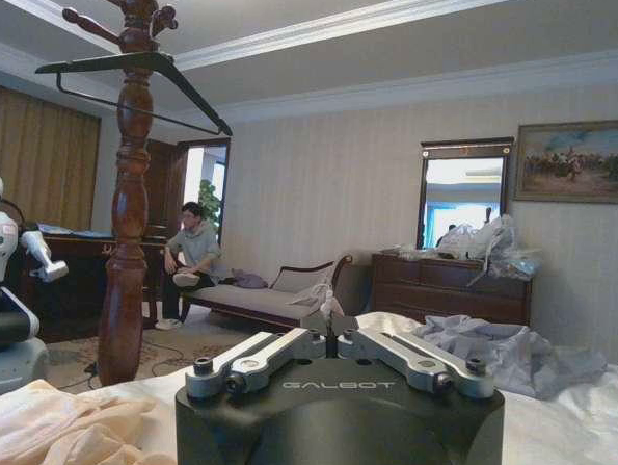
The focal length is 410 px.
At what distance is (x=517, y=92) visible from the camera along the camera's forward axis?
330.5cm

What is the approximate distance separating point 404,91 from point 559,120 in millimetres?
1322

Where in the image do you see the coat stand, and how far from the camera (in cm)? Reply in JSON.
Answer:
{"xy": [131, 196], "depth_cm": 95.1}

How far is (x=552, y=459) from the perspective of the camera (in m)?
0.61

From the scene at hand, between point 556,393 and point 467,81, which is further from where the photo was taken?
point 467,81

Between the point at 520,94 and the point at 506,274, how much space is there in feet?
5.07

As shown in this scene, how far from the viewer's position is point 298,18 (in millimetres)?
3060

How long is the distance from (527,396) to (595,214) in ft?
8.81

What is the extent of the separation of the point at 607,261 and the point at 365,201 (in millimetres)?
1970

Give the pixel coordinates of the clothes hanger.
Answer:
(134, 76)

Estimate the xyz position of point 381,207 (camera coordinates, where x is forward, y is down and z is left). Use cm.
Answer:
(384.7, -23.6, -68.5)

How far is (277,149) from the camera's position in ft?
14.88

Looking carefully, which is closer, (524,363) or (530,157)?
(524,363)

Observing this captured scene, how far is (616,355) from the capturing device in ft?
9.38

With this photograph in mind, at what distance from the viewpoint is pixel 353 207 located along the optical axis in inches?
157.75

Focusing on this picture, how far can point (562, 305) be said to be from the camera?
3048mm

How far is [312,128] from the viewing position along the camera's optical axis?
431.9cm

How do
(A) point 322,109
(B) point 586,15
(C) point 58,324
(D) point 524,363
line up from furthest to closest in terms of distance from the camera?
(A) point 322,109 > (C) point 58,324 > (B) point 586,15 > (D) point 524,363

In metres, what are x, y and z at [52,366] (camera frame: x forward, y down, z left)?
(2.516, 0.842, 1.609)
